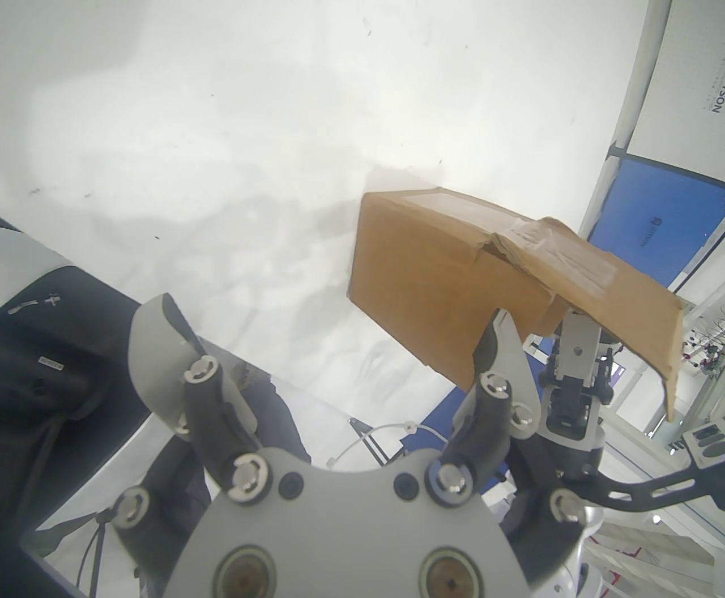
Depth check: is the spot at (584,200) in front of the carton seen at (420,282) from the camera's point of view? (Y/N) N
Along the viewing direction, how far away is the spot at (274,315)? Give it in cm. 17.7cm
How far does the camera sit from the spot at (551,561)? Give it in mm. 56mm
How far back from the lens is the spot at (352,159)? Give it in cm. 14.9cm
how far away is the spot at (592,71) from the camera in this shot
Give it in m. 0.259m
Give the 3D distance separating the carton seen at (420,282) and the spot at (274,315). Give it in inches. 3.7in
